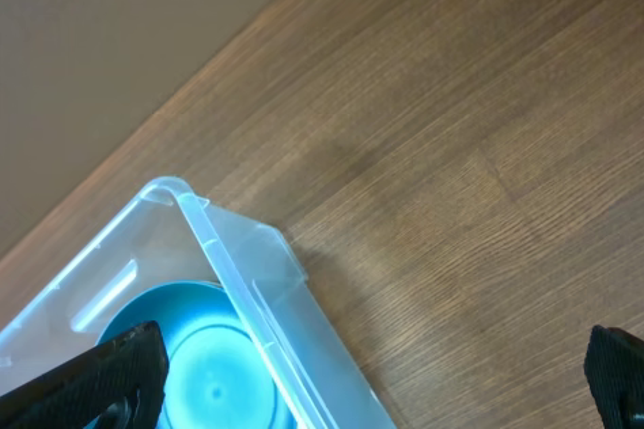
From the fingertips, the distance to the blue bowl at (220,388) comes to 0.35 meters.
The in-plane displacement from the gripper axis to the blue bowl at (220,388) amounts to 0.15 meters to the left and 0.25 meters down.
